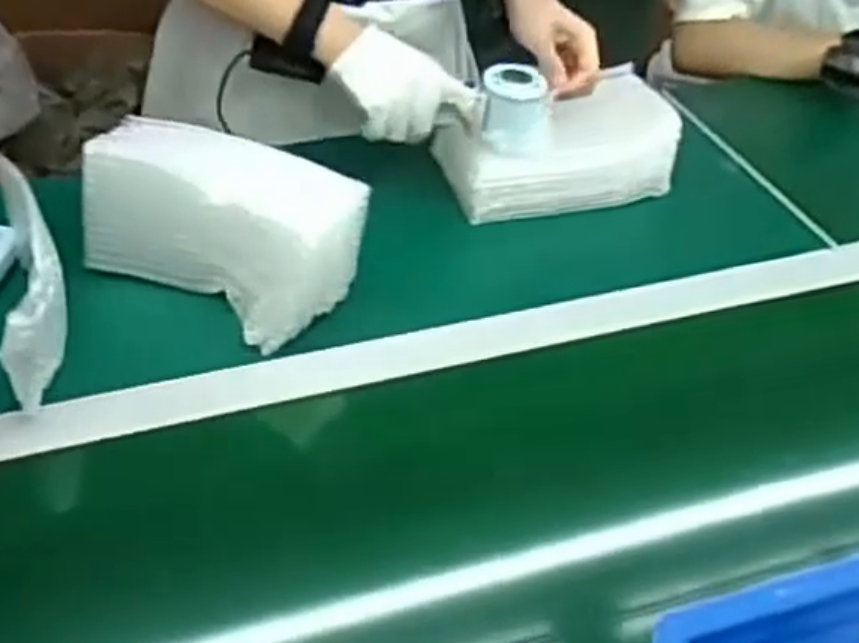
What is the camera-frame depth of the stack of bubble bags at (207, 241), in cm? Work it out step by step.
Edges: (83, 164), (356, 274)
True size parallel to the image plane ~ 23.7 cm
Apparent size = sqrt((356 - 83)**2 + (274 - 164)**2) = 294 px
Focal length ~ 1030 px
Depth = focal length * true size / apparent size = 1030 * 23.7 / 294 = 83.0 cm
